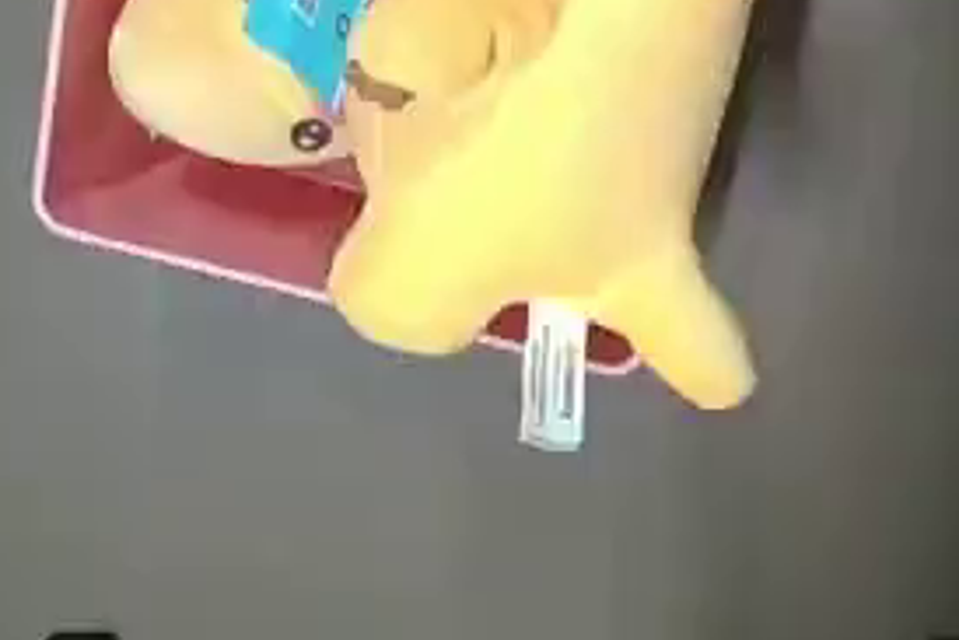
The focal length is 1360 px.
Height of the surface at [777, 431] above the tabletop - 0.0 cm.
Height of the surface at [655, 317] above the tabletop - 16.1 cm.
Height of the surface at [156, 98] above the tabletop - 9.8 cm.
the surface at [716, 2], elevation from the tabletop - 16.1 cm.
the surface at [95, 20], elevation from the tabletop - 7.5 cm.
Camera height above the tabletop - 57.5 cm.
